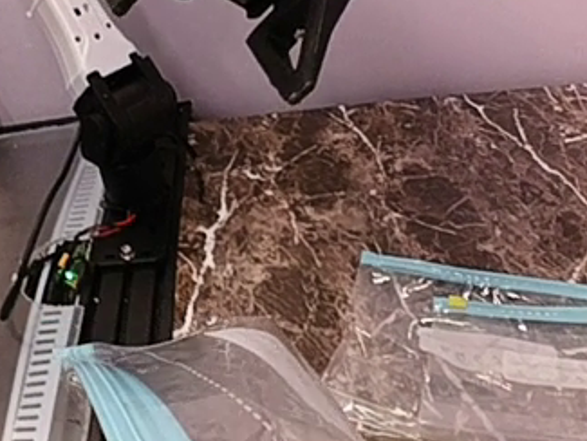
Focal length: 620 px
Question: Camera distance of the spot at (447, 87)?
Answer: about 31.7 inches

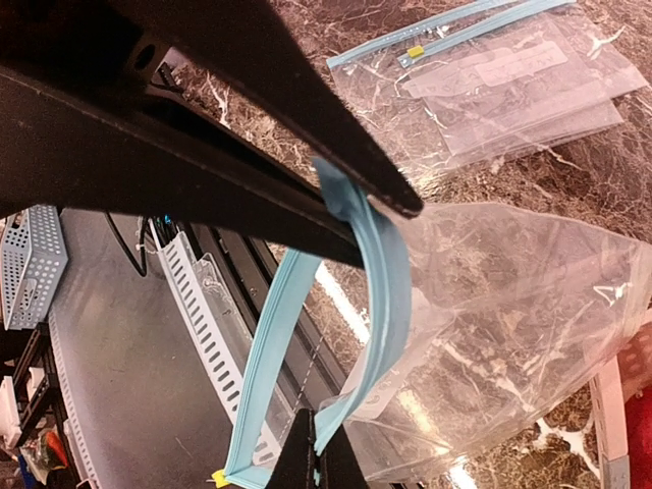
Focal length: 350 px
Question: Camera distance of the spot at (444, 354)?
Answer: about 8.8 inches

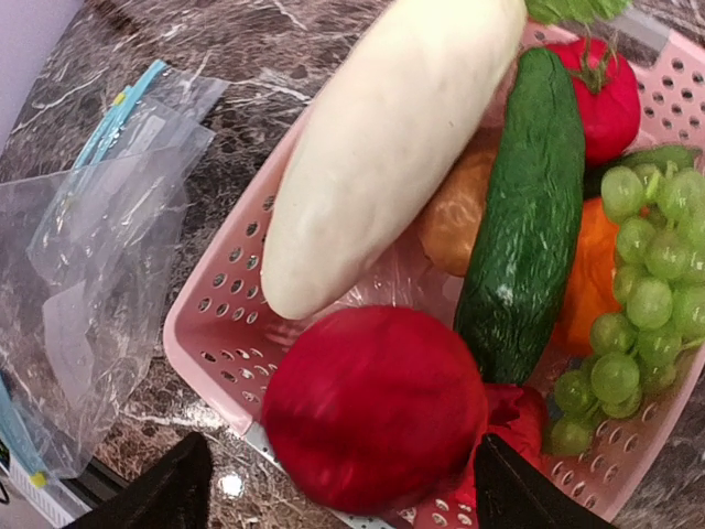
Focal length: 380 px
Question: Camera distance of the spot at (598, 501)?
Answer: about 4.2 inches

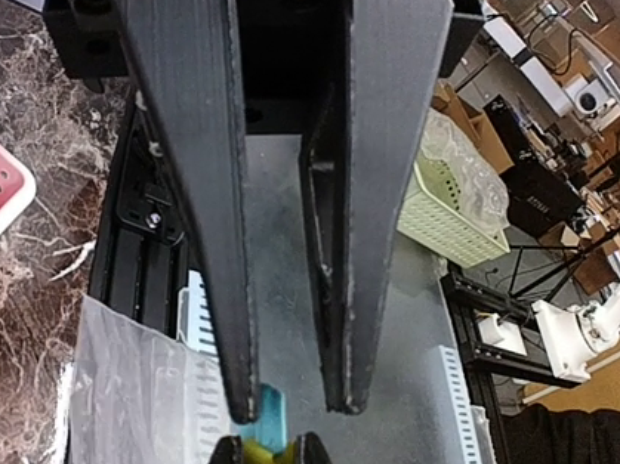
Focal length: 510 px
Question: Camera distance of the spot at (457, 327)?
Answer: about 28.1 inches

